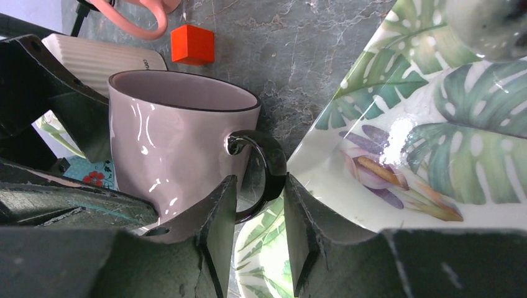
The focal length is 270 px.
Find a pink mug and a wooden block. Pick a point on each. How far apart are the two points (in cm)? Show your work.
Pink mug: at (128, 26), depth: about 22.4 cm
Wooden block: at (191, 38), depth: about 20.9 cm
Gap across the image: about 5.9 cm
Depth gap = 22.4 - 20.9 = 1.5 cm
Straight-line distance = sqrt(gap across the image^2 + depth gap^2) = sqrt(5.9^2 + 1.5^2) = 6.1 cm
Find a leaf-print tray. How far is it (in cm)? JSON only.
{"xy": [409, 159], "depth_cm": 12.1}
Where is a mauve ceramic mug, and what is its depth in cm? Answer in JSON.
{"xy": [183, 115], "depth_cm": 12.9}
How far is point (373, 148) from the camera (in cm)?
13.3
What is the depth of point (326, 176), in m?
0.15
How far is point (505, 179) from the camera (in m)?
0.10
